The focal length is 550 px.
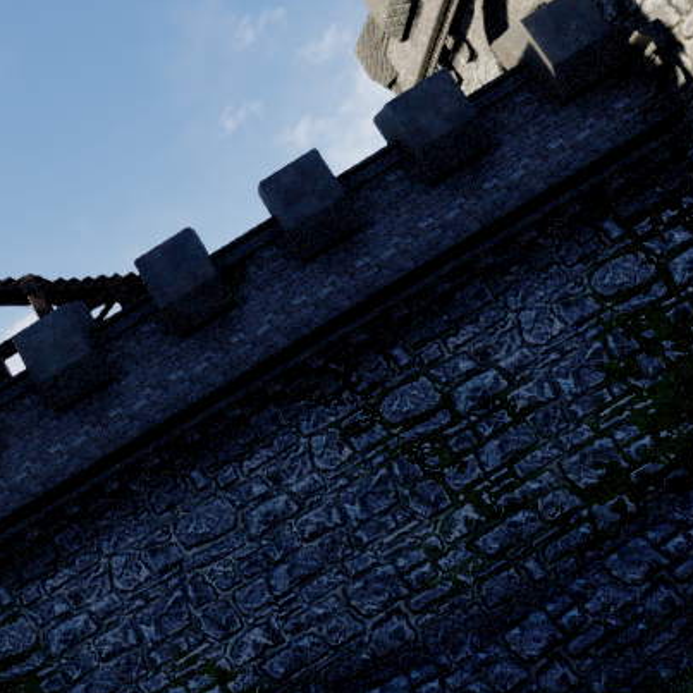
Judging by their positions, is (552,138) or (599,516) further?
(552,138)

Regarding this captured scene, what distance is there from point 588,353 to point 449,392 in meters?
2.87

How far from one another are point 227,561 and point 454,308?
277 inches

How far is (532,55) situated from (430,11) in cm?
566

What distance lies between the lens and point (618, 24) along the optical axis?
12282 mm

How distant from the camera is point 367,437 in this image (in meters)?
11.4

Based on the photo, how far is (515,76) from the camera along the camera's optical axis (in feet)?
40.8

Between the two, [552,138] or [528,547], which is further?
[552,138]

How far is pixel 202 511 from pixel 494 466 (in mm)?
6110

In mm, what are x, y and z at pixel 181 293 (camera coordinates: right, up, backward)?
(-3355, 1019, -11022)

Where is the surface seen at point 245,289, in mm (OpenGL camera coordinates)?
(-2156, 1121, -11549)

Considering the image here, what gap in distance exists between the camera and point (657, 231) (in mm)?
12100

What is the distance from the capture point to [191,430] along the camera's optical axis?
11.1m

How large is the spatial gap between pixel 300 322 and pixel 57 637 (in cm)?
844

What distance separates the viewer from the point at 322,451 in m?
11.3

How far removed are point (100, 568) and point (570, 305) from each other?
36.9ft

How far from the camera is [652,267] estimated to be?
39.2 feet

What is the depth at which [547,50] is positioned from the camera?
11.8 metres

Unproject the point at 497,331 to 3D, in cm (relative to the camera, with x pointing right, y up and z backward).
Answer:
(306, 24, -1175)

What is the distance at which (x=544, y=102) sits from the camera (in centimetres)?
1219
